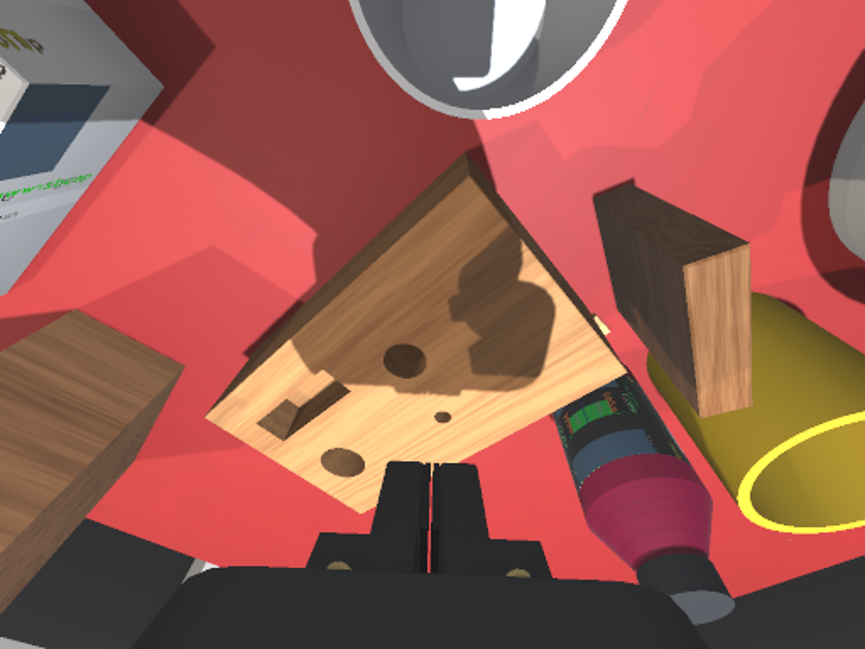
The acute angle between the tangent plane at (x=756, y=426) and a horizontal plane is 90 degrees.
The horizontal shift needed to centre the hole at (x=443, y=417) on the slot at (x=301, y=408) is 3 inches.
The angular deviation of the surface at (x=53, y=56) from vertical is 0 degrees.
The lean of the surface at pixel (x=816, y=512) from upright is 0 degrees.
